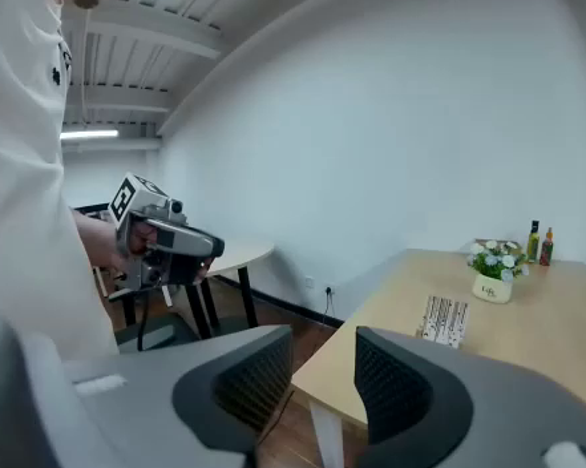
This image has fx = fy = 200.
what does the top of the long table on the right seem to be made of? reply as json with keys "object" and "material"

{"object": "table top", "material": "light wood or wood laminate"}

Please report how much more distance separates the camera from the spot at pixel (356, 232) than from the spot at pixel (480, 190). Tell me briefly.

It's 0.55 m deeper.

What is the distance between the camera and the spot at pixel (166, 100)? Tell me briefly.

It's 3.00 m away.

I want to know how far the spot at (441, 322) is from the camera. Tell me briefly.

0.33 m or so.

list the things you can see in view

i can see a potted plant with flowers, two bottles, a black and white patterned card, a long table, a round table, a wall outlet, and a person holding a device with a marker cube.

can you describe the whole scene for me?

it's an indoor room with plain pale walls, a dark floor and a white beamed ceiling. a light table on the right has a few things on it, and someone in white stands on the left holding a handheld device. the dark jaws of a gripper show at the bottom of the view.

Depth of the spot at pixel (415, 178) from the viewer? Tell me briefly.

It's roughly 0.98 m from the lens.

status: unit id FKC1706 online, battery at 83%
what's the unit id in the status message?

the unit id is FKC1706.

